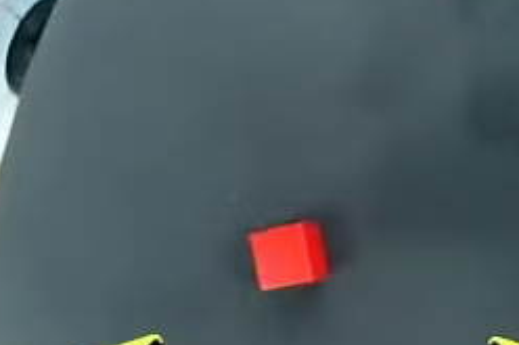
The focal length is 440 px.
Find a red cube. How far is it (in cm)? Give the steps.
Position in the image: (287, 258)
Opposite edges: (284, 225), (296, 287)
Size in pixels = sqrt((296 - 284)^2 + (287 - 225)^2) = 63 px
True size ≈ 3.2 cm
Distance from the camera = focal length * true size / size in pixels = 440 * 3.2 / 63 = 22.3 cm
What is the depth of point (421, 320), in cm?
22.3
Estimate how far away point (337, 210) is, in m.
0.245
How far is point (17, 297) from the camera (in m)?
0.323
